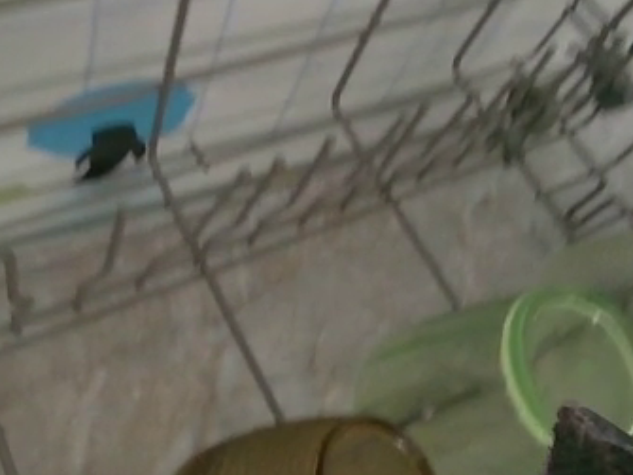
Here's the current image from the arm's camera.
Q1. depth of point (410, 216)
[A] 66.0 cm
[B] 43.9 cm
A1. B

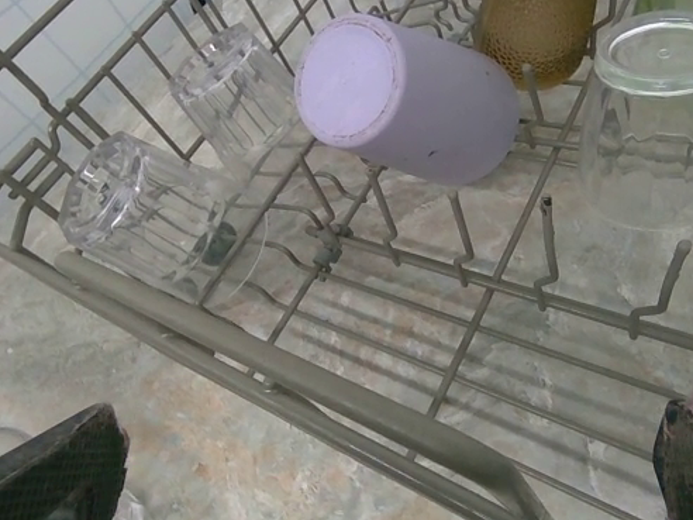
Q2. depth of the tines near (548, 228)
[A] 32.7 cm
[B] 18.0 cm
A2. A

